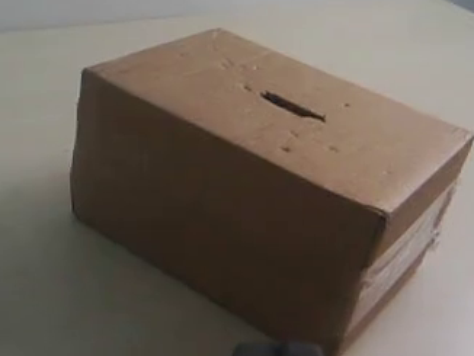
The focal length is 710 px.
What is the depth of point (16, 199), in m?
0.46
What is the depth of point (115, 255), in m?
0.43
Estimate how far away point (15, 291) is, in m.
0.39
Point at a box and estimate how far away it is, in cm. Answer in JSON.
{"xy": [287, 189], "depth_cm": 35.0}
